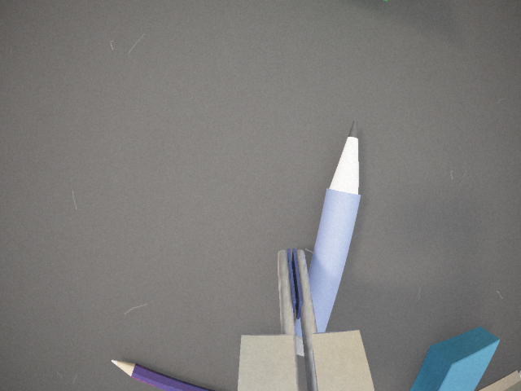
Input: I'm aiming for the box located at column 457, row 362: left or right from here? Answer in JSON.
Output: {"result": "right"}
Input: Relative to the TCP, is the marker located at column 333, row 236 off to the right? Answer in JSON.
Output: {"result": true}
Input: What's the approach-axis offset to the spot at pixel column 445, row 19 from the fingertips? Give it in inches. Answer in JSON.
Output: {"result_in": 2.9}
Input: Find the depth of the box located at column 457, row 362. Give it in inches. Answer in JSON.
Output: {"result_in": 4.2}
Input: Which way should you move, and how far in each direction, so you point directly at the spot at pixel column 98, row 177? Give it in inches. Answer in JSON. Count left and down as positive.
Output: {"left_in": 3.0, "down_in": -1.1}
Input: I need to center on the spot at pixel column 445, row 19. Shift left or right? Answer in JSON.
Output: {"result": "right"}
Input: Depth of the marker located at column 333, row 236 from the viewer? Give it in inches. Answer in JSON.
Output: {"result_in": 3.7}
